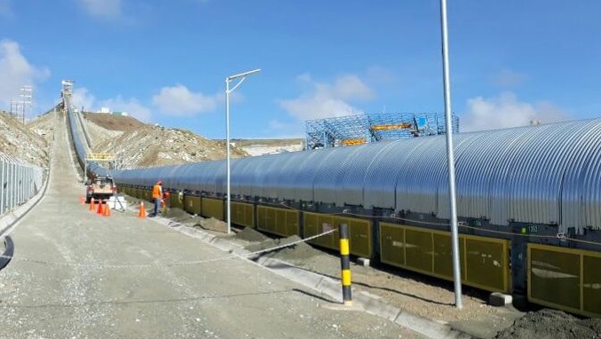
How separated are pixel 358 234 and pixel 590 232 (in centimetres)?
661

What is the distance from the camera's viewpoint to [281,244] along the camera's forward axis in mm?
16730

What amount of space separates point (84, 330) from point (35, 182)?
52.8 m

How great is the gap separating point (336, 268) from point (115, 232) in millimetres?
11289

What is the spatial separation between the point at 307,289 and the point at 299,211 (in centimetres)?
702

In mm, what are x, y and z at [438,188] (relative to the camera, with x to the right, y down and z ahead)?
(2703, 378, 11975)

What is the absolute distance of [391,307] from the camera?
375 inches

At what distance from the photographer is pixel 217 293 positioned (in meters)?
10.6

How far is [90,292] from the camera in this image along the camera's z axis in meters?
10.1

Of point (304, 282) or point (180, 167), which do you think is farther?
point (180, 167)

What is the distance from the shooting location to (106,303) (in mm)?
9341

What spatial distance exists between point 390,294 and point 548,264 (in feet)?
8.98

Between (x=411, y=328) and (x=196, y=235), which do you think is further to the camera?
(x=196, y=235)

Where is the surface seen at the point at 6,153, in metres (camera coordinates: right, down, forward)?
(-36.70, -2.03, 70.60)

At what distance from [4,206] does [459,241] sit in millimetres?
23341

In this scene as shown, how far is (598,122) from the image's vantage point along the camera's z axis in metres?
9.87

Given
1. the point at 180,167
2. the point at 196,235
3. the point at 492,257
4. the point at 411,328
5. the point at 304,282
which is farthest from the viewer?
the point at 180,167

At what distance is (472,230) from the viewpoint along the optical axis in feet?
36.3

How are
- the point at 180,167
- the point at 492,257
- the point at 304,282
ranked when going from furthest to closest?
1. the point at 180,167
2. the point at 304,282
3. the point at 492,257

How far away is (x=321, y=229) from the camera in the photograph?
16735 millimetres

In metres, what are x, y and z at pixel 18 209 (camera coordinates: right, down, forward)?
(-15.34, 2.21, 30.81)

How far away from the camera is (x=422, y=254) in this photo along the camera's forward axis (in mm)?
12207

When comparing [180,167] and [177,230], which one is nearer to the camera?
[177,230]
